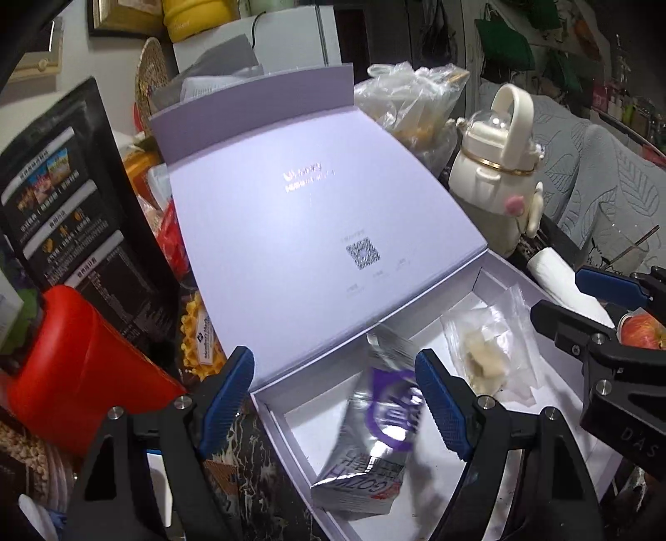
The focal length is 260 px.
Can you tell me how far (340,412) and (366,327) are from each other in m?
0.07

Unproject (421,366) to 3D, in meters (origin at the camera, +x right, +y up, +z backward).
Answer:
(0.041, -0.038, -0.105)

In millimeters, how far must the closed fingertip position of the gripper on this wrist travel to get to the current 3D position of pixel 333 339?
22

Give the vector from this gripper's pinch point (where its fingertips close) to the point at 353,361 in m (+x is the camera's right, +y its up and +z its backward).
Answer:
(0.016, -0.021, -0.040)

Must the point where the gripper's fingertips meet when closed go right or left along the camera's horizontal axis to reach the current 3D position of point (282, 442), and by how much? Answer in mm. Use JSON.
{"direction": "left", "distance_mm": 28}

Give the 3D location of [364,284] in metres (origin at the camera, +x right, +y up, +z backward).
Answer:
(0.021, -0.002, -0.167)

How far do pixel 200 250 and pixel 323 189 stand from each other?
0.10 metres

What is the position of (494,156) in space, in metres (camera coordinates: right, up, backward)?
(0.141, 0.109, -0.169)

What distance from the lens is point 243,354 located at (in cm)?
10.4

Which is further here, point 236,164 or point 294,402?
point 236,164

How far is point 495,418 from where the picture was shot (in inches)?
2.40

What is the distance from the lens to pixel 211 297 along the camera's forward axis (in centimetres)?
15.3

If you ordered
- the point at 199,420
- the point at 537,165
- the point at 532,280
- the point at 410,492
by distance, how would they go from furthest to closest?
the point at 532,280 → the point at 537,165 → the point at 410,492 → the point at 199,420

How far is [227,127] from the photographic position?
0.662 feet

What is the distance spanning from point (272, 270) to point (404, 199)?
0.12 metres

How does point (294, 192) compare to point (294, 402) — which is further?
point (294, 192)

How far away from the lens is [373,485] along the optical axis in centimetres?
10.8

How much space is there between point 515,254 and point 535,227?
0.10 m

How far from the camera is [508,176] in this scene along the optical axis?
17.3 cm

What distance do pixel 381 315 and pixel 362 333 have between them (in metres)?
0.02

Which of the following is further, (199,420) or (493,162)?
(493,162)

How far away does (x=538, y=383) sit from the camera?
0.15 metres

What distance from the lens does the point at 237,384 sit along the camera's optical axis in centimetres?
9.3

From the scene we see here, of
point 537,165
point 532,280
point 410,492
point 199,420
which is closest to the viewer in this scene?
point 199,420

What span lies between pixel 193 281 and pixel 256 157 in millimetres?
125

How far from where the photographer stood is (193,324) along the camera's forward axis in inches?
7.35

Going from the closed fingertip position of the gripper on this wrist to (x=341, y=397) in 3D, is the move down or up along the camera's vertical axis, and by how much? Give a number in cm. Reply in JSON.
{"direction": "down", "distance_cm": 5.2}
